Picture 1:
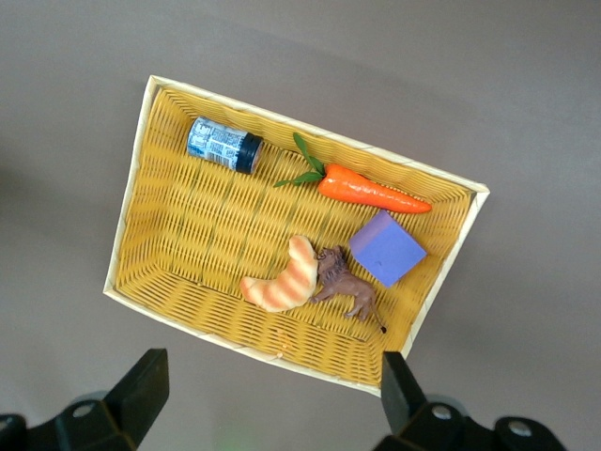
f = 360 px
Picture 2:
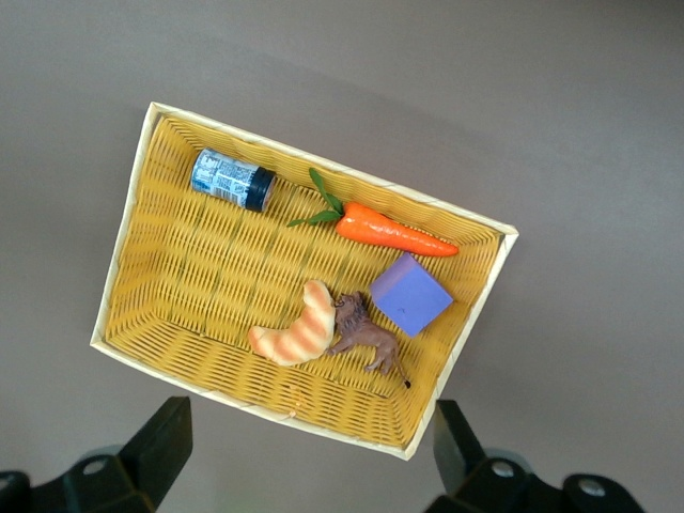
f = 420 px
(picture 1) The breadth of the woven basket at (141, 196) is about 0.383 m.
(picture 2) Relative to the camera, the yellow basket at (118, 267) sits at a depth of 0.440 m.
